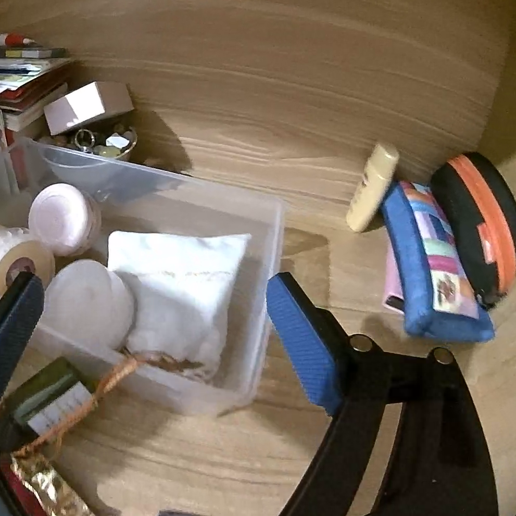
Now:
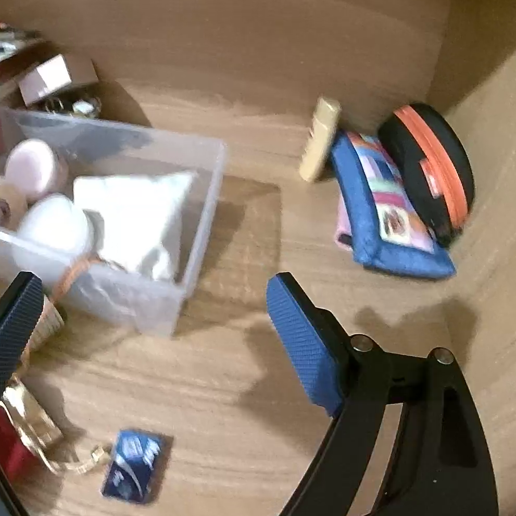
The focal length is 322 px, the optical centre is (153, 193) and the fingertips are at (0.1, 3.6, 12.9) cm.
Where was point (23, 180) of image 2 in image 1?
[50, 231]
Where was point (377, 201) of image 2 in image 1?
[431, 266]
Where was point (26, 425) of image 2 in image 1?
[58, 508]
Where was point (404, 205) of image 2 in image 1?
[456, 270]
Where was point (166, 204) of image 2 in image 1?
[217, 275]
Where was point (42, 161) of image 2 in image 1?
[72, 209]
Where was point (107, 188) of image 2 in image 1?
[148, 248]
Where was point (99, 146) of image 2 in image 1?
[136, 187]
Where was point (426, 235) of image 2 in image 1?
[474, 300]
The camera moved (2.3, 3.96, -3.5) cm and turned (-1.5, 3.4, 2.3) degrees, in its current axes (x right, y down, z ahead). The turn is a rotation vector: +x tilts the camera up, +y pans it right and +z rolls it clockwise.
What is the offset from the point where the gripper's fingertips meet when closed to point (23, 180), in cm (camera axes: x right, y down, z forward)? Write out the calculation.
Match in image 1: (50, 231)
Lens distortion: small
With the camera's turn undone = (50, 231) rotated by (1.5, -3.4, -2.3) degrees = (30, 228)
Shift in y = 228 - 180 = 48 px
Pixels from centre = 228 - 193 = 35 px
Depth = (focal length × move down - pixels from centre × move ahead) / shift = (322 × 3.96 - 35 × (-3.5)) / 48 = (1275.12 - (-122.5)) / 48 = 1397.62 / 48 = 29.1 cm
Right of the camera ≈ -12.5 cm
Down from the camera ≈ -1.3 cm
Offset = (right, down, depth) - fingertips = (-12.5, -1.3, 29.1) - (0.1, 3.6, 12.9) = (-12.6, -4.9, 16.2) cm
Between the fingers? no
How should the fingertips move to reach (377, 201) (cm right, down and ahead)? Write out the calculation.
Match in image 1: (431, 266)
Lens distortion: too large to triangulate
Depth ≈ 23.5 cm
Right of the camera ≈ 19.8 cm
Down from the camera ≈ 0.7 cm
Offset = (right, down, depth) - fingertips = (19.8, 0.7, 23.5) - (0.1, 3.6, 12.9) = (19.7, -2.9, 10.6) cm
Between the fingers? no
